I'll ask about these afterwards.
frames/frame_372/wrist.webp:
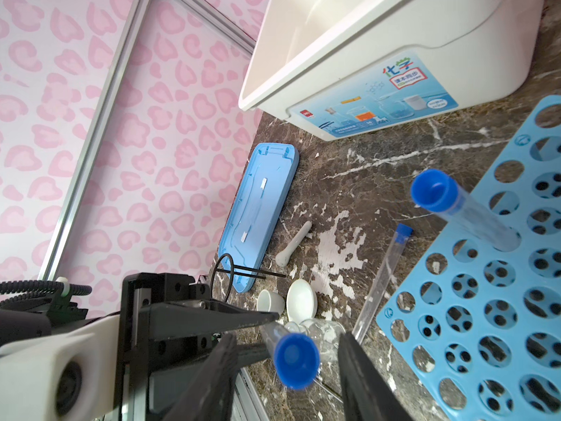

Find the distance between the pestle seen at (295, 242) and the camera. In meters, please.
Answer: The depth is 0.418 m.
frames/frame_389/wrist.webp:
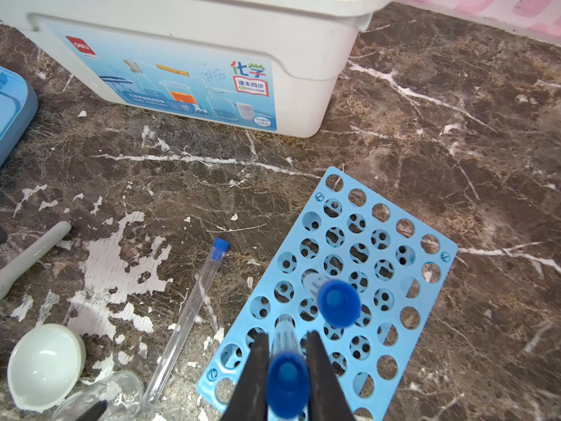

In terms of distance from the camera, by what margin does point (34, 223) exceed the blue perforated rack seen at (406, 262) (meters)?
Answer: My estimate is 0.074 m.
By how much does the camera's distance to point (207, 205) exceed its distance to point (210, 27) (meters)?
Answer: 0.114 m behind.
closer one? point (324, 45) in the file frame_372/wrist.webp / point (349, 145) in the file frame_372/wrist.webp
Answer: Point (324, 45) in the file frame_372/wrist.webp is closest.
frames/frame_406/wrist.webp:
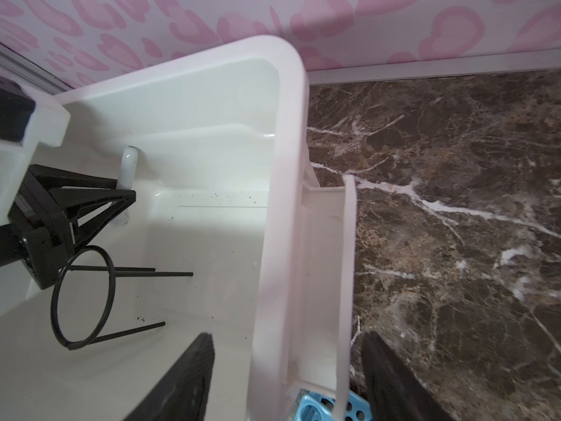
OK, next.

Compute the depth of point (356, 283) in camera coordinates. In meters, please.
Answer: It's 0.242 m away.
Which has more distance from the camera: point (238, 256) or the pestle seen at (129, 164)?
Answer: Point (238, 256) is further.
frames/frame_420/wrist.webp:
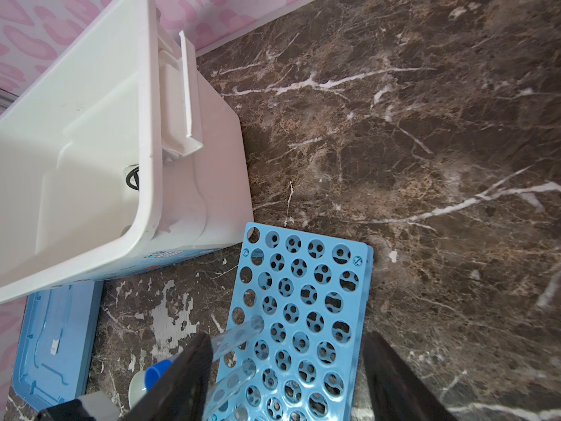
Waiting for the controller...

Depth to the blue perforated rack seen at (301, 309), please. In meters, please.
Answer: 0.213 m, roughly.
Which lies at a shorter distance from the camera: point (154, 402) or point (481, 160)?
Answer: Point (154, 402), I think.
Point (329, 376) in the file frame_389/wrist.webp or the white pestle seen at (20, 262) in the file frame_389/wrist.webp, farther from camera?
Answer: the white pestle seen at (20, 262) in the file frame_389/wrist.webp
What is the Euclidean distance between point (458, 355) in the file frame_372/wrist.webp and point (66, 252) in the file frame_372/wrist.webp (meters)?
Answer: My estimate is 0.859 m.
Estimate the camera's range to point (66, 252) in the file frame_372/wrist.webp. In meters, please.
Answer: It's 0.650 m away.
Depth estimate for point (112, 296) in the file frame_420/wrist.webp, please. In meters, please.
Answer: The camera is 0.431 m from point (112, 296) in the file frame_420/wrist.webp.
